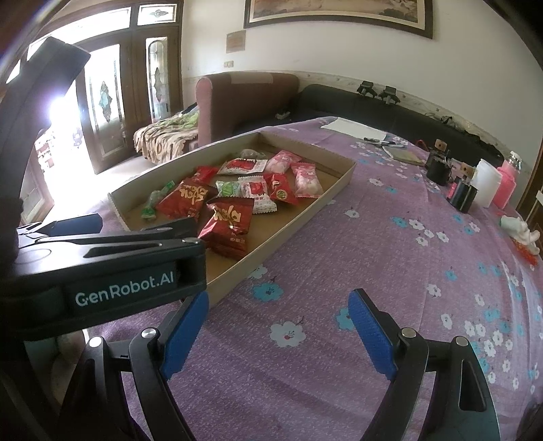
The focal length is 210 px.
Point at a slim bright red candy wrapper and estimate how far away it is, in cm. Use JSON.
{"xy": [225, 231], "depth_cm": 18.4}
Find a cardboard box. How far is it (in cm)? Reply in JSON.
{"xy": [338, 166], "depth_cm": 31.6}
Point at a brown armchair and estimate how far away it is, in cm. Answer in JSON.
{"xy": [229, 98], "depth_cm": 117.4}
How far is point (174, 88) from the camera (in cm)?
237.3
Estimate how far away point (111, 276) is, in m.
0.046
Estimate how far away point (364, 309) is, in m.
0.090
